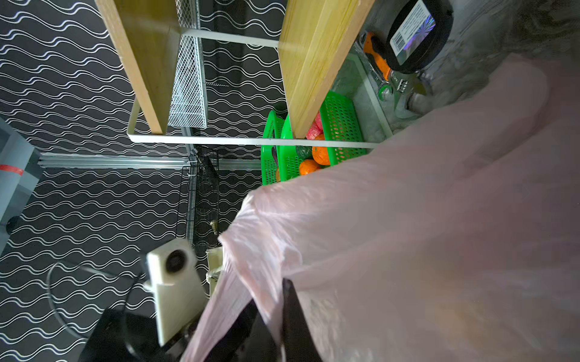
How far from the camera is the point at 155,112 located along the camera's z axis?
20.5 cm

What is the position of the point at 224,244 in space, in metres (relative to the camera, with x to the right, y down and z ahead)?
(-0.032, 0.037, 0.117)

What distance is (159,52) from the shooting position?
214 millimetres

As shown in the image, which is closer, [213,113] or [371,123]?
[371,123]

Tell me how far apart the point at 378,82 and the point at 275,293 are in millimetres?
360

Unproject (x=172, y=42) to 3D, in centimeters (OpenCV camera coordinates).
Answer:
(-14.4, -16.9, 27.3)

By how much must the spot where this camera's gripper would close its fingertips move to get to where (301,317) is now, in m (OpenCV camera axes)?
(0.008, -0.005, -0.025)

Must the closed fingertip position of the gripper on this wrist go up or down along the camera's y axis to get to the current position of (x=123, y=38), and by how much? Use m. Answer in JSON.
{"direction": "up", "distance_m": 0.143}

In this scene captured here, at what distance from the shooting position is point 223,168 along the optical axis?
947 mm

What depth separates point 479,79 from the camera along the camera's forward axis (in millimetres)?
208

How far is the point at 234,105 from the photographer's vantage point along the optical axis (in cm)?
69.8

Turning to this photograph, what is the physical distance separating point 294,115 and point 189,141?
13.7cm

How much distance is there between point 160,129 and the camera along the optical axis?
0.225 meters

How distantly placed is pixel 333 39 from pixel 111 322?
0.333 meters

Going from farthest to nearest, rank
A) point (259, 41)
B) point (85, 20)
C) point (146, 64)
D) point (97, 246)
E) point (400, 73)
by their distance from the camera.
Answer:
point (97, 246), point (85, 20), point (259, 41), point (400, 73), point (146, 64)

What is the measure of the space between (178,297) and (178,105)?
415 millimetres

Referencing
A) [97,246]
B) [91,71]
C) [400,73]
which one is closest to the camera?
[400,73]

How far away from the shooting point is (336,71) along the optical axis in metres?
0.187

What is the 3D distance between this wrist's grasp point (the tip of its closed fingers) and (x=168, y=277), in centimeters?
13.7

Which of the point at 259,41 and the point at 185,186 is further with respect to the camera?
the point at 185,186

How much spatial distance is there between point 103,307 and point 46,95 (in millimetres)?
625

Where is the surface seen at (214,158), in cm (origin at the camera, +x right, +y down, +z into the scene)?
(-28.0, -6.8, 87.7)

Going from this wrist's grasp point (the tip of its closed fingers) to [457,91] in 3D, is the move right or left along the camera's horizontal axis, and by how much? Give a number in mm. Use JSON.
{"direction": "right", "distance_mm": 202}

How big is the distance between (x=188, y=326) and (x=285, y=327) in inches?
7.24

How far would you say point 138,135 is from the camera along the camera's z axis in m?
0.224

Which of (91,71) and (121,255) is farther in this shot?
(121,255)

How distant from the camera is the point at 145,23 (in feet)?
0.582
